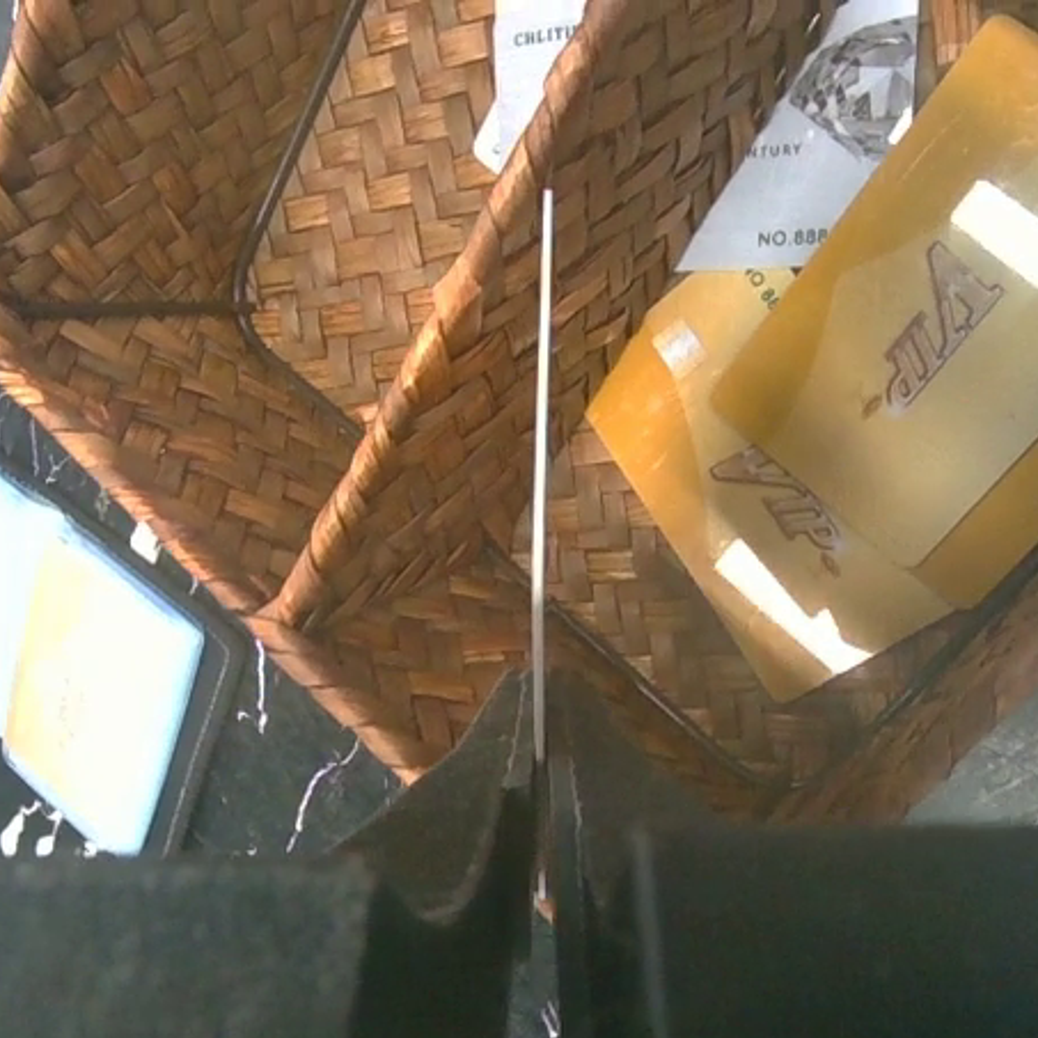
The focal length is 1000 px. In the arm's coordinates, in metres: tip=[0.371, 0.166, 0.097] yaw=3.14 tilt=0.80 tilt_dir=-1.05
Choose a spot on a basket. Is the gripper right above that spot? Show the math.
Basket: pixel (159, 436)
Spot straight below the gripper: (705, 584)
Gap right in the picture ≈ -0.094 m
Gap up in the picture ≈ 0.034 m
Picture right, in the arm's axes = (cos(yaw), sin(yaw)) = (cos(3.14), sin(3.14)) = (-1.000, 0.002)
Picture up, in the arm's axes = (-sin(yaw), cos(yaw)) = (-0.002, -1.000)
Move = gap right × picture right + gap up × picture up = -0.094 × (-1.000, 0.002) + 0.034 × (-0.002, -1.000) = (0.094, -0.034) m
Goal = tip + move = (0.371, 0.166) + (0.094, -0.034) = (0.465, 0.132) m
Length of the move = √(0.094² + (-0.034)²) = 0.100 m
Lined up (within 0.02 m)? 0.100 ≥ 0.02, so no
